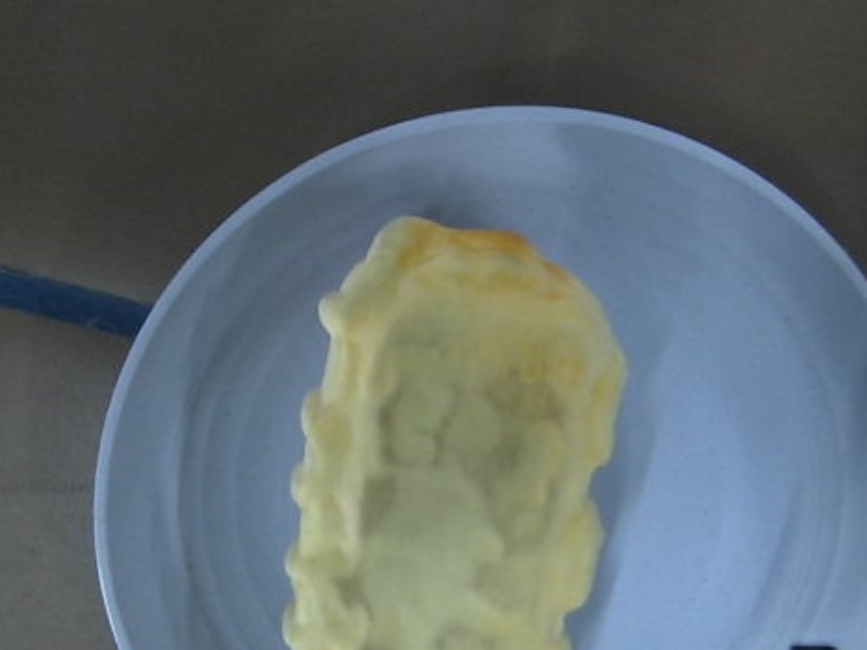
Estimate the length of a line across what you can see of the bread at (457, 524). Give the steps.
Physical size ≈ 6.4 cm
Endpoints: (297, 501), (598, 545)
Apparent size = √((598 - 297)² + (545 - 501)²) = 304 px
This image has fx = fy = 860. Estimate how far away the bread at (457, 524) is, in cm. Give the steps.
Depth = focal length · physical size / apparent size = 860 · 6.4 / 304 = 18.1 cm
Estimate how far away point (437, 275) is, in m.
0.171
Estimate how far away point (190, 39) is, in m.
0.209
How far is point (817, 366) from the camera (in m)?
0.215
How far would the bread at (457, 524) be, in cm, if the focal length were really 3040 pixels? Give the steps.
Depth = focal length · physical size / apparent size = 3040 · 6.4 / 304 = 64.0 cm
